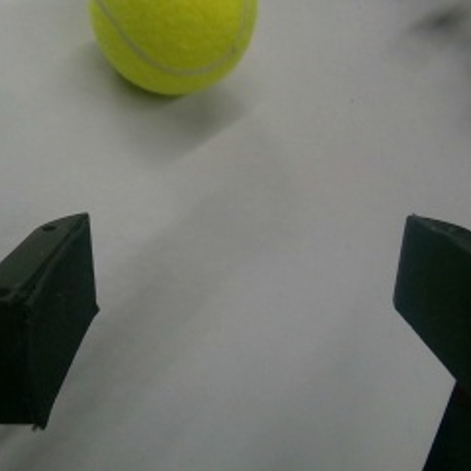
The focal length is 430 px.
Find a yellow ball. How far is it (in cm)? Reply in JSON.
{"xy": [171, 42], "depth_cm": 14.8}
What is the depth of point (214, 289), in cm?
16.0
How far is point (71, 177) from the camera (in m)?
0.160
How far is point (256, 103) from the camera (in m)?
0.215
